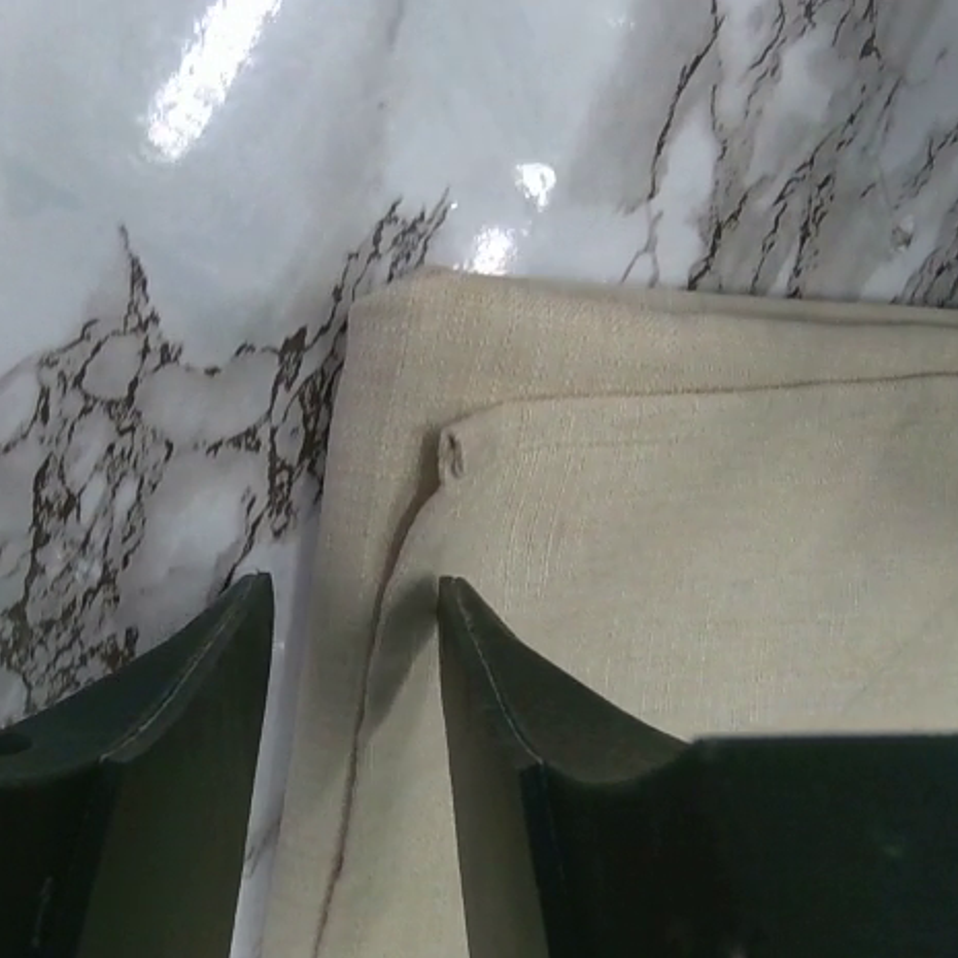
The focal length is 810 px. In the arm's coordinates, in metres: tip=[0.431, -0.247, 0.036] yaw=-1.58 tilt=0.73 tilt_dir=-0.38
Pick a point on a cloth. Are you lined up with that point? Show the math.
Cloth: at (757, 514)
Spot straight below the gripper: (342, 582)
Offset right in the picture ≈ 0.099 m
Offset up in the picture ≈ 0.006 m
Picture right, in the arm's axes = (cos(yaw), sin(yaw)) = (cos(-1.58), sin(-1.58)) = (-0.009, -1.000)
Picture up, in the arm's axes = (-sin(yaw), cos(yaw)) = (1.000, -0.009)
Move = offset right * picture right + offset up * picture up = 0.099 * (-0.009, -1.000) + 0.006 * (1.000, -0.009) = (0.005, -0.099) m
Goal = tip + move = (0.431, -0.247) + (0.005, -0.099) = (0.436, -0.346) m
Length of the move = sqrt(0.005^2 + (-0.099)^2) = 0.099 m
Lined up (within 0.02 m)? 0.099 >= 0.02, so no
